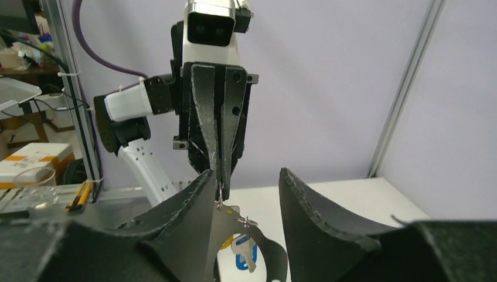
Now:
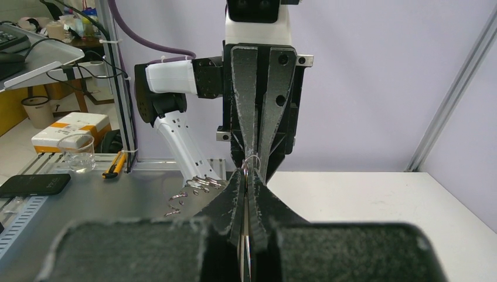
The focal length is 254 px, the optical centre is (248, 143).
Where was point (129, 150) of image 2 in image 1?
[94, 180]
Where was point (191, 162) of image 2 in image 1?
[157, 188]
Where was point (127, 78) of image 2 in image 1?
[89, 108]
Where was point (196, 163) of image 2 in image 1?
[162, 189]
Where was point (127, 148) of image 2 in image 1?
[92, 178]
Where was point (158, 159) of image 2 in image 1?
[125, 186]
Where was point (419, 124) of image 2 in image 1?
[371, 134]
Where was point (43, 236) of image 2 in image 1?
out of view
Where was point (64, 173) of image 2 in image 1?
[22, 210]
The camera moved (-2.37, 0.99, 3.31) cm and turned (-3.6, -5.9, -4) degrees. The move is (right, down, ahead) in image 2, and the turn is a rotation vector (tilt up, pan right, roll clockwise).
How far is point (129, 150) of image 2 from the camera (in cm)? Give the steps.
In image 1: (94, 180)
Lens distortion: small
Corrected for the turn = (94, 180) rotated by (3.6, 5.9, 4) degrees = (127, 153)
Disparity in y = 153 - 150 = 3 px, too small to triangulate
Estimated depth: about 77.4 cm
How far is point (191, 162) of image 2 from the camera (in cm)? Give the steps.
In image 1: (157, 188)
Lens distortion: small
Corrected for the turn = (157, 188) rotated by (3.6, 5.9, 4) degrees = (184, 165)
Disparity in x = 184 - 191 = -7 px, too small to triangulate
Estimated depth: about 52.6 cm
